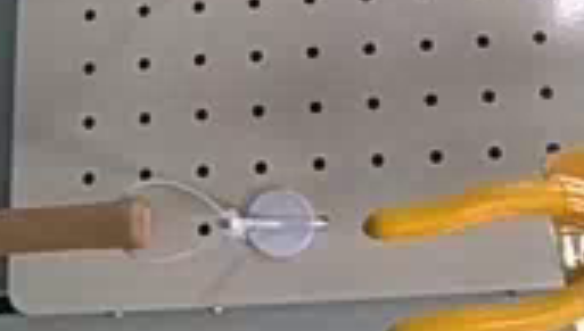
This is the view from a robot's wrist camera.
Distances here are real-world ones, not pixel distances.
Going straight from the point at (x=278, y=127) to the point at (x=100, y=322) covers 0.141 m.
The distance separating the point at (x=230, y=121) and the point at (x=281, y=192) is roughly 0.046 m.
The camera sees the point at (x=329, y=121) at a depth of 0.371 m.
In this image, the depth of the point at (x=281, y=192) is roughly 0.364 m.
